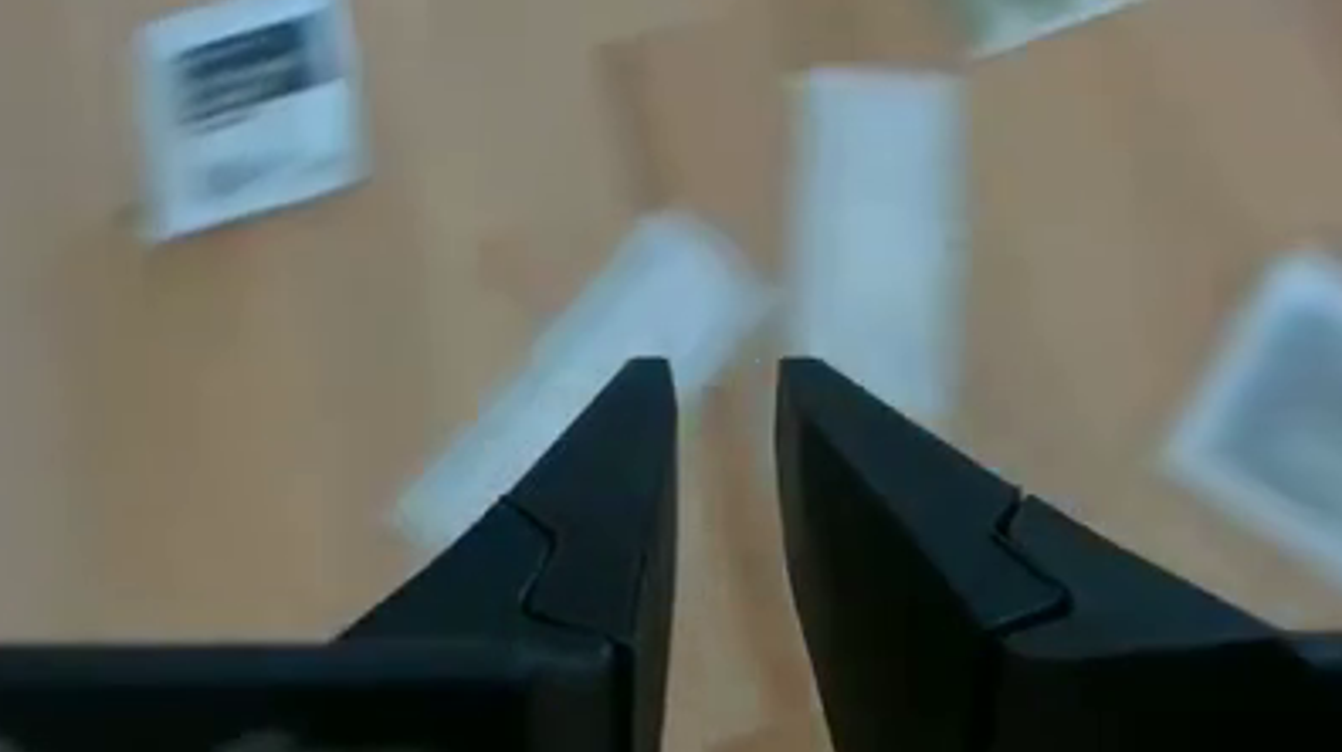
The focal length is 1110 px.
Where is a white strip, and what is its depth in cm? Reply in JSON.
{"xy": [876, 208], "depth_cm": 24.5}
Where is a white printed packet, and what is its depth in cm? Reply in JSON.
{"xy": [245, 62], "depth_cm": 26.5}
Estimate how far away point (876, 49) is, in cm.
25.5
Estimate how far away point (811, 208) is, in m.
0.25
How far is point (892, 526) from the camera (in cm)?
7.4
